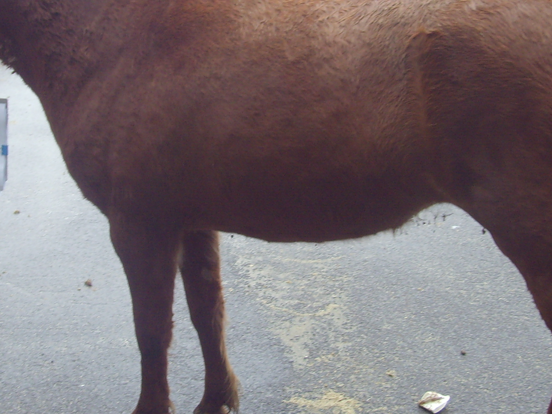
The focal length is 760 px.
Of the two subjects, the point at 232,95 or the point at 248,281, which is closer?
the point at 232,95

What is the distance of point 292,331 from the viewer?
11.6 feet

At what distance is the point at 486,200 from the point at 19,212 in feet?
10.9

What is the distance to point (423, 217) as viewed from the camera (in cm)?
503

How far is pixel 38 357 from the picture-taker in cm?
320

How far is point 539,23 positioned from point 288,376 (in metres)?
1.72

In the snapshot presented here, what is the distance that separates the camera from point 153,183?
91.8 inches

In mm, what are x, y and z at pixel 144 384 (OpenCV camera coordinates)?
(-464, 622, 2688)

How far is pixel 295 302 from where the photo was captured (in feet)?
12.4

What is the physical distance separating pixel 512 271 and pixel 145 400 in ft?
7.43

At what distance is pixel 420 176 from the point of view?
2.24 m

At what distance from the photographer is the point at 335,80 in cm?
219

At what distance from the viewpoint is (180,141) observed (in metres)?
2.30

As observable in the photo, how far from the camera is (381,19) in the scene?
7.25 feet

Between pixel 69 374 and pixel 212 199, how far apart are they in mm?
1205

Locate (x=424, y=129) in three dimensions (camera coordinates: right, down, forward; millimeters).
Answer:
(407, -215, 2156)

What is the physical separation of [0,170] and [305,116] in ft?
3.66

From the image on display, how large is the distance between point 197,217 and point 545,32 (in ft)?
3.74

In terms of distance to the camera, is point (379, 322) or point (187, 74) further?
point (379, 322)

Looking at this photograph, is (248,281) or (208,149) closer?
(208,149)

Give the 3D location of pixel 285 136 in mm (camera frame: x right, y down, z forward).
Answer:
(27, -204, 2227)
